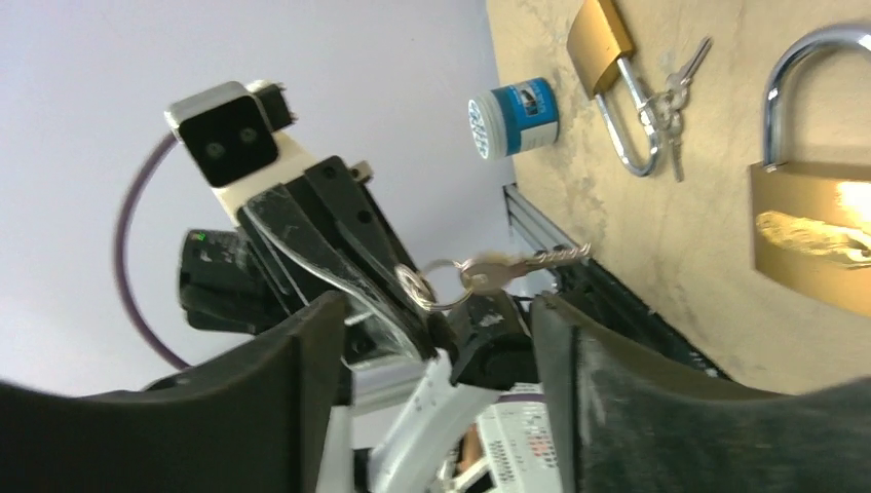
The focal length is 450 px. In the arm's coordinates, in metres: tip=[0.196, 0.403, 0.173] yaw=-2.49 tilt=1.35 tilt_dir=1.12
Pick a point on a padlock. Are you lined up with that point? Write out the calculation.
Padlock: pixel (811, 195)
Where the gripper would land if it went straight down: (829, 198)
Error right in the picture ≈ -0.003 m
Error up in the picture ≈ -0.006 m
Picture right, in the arm's axes = (cos(yaw), sin(yaw)) = (cos(-2.49), sin(-2.49)) = (-0.795, -0.606)
Picture up, in the arm's axes = (-sin(yaw), cos(yaw)) = (0.606, -0.795)
Move = error right * picture right + error up * picture up = -0.003 * (-0.795, -0.606) + (-0.006) * (0.606, -0.795) = (-0.001, 0.007) m
New position = tip + move = (0.196, 0.403) + (-0.001, 0.007) = (0.195, 0.410) m
Length of the move = sqrt((-0.001)^2 + 0.007^2) = 0.007 m
Lined up (within 0.02 m)? 0.007 < 0.02, so yes
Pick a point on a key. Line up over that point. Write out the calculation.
Key: pixel (679, 79)
Where the gripper would land if it went straight down: (829, 198)
Error right in the picture ≈ -0.089 m
Error up in the picture ≈ -0.060 m, ignoring height (the point only appears above the landing spot because of the viewpoint)
Picture right, in the arm's axes = (cos(yaw), sin(yaw)) = (cos(-2.49), sin(-2.49)) = (-0.795, -0.606)
Picture up, in the arm's axes = (-sin(yaw), cos(yaw)) = (0.606, -0.795)
Move = error right * picture right + error up * picture up = -0.089 * (-0.795, -0.606) + (-0.060) * (0.606, -0.795) = (0.034, 0.102) m
New position = tip + move = (0.196, 0.403) + (0.034, 0.102) = (0.230, 0.505) m
Length of the move = sqrt(0.034^2 + 0.102^2) = 0.108 m
Already lined up (within 0.02 m)? 0.108 >= 0.02, so no
